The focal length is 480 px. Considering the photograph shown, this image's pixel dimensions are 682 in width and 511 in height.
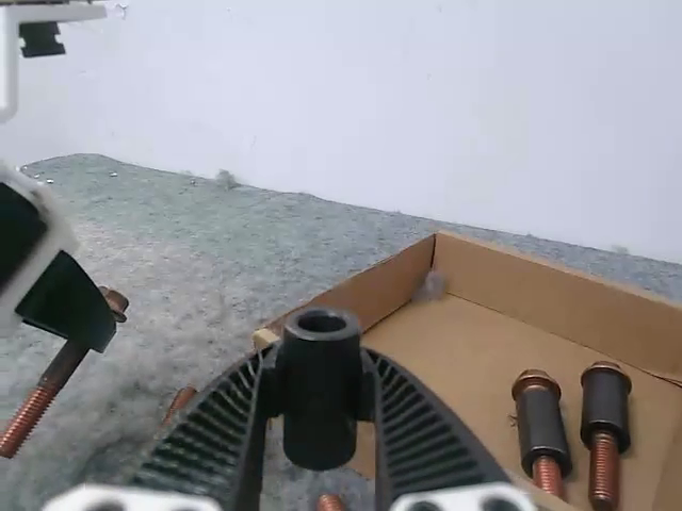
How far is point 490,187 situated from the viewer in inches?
17.48

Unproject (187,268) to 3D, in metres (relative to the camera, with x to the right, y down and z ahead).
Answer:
(-0.115, 0.013, 0.374)

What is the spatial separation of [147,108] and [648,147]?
1.782 feet

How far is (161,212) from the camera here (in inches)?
18.96

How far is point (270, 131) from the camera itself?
53.6 cm

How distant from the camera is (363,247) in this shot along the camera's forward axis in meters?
0.41

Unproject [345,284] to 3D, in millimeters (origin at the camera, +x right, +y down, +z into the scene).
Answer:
(5, 18, 262)

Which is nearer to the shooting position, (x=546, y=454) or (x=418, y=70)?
(x=546, y=454)

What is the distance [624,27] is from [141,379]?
40.2cm

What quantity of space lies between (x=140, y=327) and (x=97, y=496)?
0.25 meters

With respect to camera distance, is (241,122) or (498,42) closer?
(498,42)

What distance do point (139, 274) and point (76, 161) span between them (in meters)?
0.39

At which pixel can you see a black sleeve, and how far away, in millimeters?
(319, 390), 111 millimeters

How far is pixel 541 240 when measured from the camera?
1.428 feet

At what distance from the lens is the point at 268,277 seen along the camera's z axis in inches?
14.17

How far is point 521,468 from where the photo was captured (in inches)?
7.88

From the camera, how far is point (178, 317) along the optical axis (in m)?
0.31

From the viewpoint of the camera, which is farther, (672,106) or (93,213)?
(93,213)
